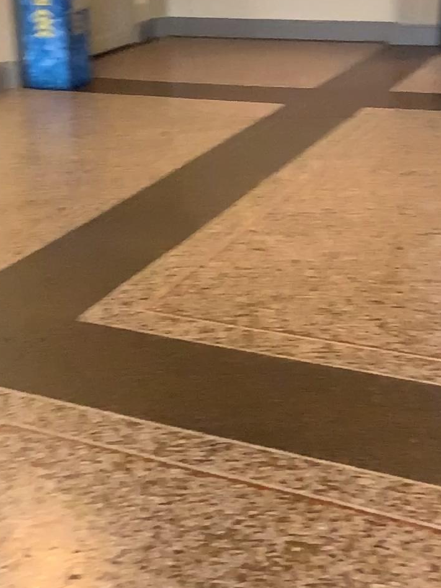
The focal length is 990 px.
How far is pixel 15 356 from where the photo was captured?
3.24m

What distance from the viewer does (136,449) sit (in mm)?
2716

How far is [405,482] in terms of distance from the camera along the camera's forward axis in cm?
257

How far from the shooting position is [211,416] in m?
2.88

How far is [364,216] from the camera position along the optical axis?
456 centimetres

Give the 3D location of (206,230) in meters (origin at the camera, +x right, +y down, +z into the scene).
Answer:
(-0.06, -0.28, 4.39)

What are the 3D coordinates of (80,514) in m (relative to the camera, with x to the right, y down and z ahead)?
(-0.35, 0.55, 2.44)

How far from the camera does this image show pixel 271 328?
11.3 ft

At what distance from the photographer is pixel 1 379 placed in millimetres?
3088

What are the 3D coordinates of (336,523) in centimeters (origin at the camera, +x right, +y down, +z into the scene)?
(28, 56, 241)

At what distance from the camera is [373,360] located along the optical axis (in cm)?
320

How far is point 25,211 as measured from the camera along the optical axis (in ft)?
15.3
